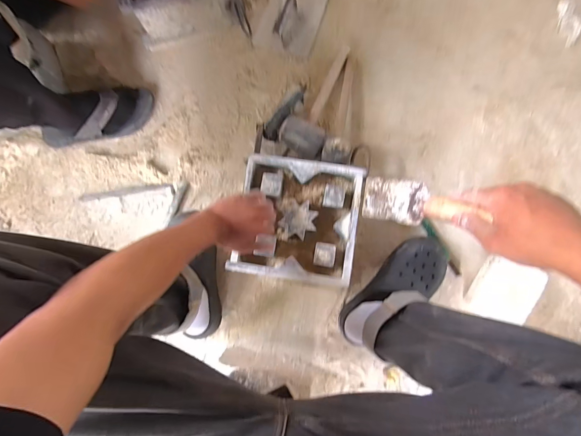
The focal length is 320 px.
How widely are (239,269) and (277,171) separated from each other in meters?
0.21

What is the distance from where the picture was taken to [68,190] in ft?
2.52

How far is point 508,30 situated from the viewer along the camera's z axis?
30.39 inches

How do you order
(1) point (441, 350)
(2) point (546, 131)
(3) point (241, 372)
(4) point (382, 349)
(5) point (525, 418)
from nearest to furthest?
1. (5) point (525, 418)
2. (1) point (441, 350)
3. (4) point (382, 349)
4. (3) point (241, 372)
5. (2) point (546, 131)

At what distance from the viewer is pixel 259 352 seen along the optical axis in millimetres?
708

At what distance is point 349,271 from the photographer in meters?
0.59

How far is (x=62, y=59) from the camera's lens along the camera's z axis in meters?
0.82

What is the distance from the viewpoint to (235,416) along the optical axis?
1.184 ft

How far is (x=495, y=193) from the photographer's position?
0.31 m

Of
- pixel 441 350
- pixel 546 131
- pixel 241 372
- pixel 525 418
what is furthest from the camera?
pixel 546 131

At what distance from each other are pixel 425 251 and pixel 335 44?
1.748 ft

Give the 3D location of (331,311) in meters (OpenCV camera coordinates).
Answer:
(0.092, 0.209, 0.702)

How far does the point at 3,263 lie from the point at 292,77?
0.67 metres

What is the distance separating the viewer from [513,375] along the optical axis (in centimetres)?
33.9

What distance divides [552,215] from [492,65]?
65.5 centimetres

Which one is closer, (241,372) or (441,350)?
(441,350)

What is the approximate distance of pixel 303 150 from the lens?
69.5cm

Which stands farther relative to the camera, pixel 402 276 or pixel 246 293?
pixel 246 293

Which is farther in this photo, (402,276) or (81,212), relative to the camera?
(81,212)

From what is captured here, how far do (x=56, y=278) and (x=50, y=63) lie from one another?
27.61 inches

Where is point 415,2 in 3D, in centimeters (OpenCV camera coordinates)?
(31.7, -54.7, 80.3)

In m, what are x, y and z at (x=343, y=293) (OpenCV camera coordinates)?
(0.119, 0.170, 0.705)

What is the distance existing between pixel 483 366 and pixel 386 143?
512 millimetres
